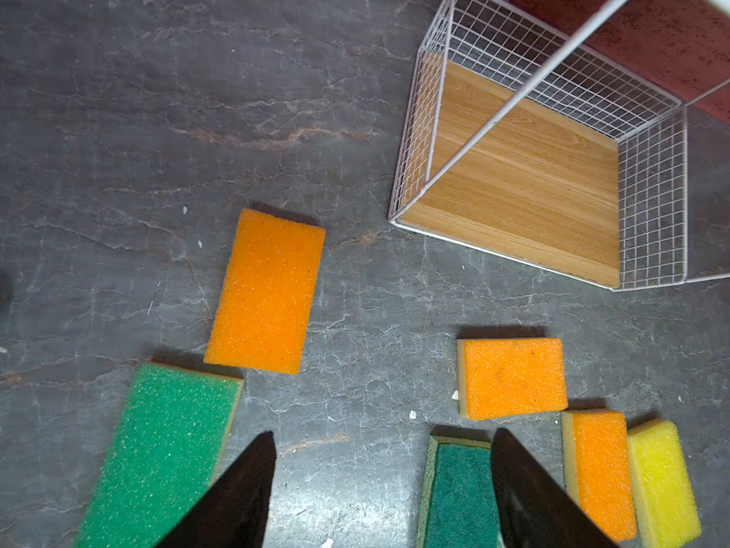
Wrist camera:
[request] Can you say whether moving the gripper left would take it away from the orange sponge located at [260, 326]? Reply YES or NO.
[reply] NO
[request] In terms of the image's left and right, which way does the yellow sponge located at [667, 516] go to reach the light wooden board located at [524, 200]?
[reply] Left
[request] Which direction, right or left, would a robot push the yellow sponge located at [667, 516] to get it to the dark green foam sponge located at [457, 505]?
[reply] Left
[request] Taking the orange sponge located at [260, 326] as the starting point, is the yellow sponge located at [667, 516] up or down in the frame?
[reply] Down
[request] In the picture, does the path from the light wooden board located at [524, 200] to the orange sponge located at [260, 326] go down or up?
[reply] Down
